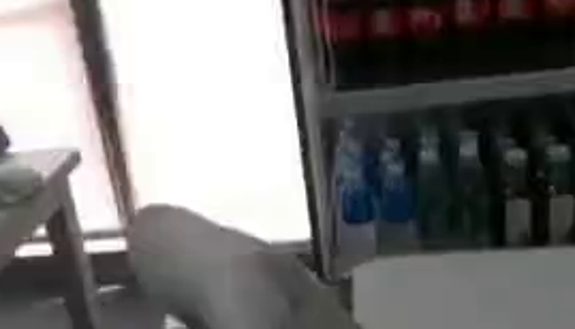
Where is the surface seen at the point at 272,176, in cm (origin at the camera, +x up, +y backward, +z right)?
(-3.6, -210.5, -5.1)

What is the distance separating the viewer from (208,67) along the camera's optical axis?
200.8 cm

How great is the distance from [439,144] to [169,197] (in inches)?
40.34

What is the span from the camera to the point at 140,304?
2.147m

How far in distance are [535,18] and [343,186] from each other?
45.0cm

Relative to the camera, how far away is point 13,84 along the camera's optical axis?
6.940 ft

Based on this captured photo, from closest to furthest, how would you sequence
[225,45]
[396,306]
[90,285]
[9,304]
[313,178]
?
[396,306] → [90,285] → [313,178] → [225,45] → [9,304]

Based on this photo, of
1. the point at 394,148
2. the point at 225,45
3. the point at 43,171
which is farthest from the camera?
the point at 225,45

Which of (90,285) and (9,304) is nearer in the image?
(90,285)

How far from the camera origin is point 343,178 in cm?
140.7

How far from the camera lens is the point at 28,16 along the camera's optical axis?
203.0 cm

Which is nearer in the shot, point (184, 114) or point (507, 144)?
point (507, 144)

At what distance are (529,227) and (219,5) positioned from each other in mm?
1018

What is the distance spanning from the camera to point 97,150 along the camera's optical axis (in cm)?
216.0

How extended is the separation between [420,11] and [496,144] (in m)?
0.312

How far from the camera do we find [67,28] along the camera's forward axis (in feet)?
6.663

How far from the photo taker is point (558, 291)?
524 mm

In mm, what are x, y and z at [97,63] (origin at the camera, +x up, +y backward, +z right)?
(293, -1996, -553)

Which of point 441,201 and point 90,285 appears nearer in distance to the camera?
point 90,285

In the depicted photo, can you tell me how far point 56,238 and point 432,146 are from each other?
71.7cm

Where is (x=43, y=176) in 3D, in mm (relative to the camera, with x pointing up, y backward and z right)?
(-16, -919, -329)

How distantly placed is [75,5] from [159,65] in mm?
288

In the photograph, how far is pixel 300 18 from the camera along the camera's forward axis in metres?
1.311
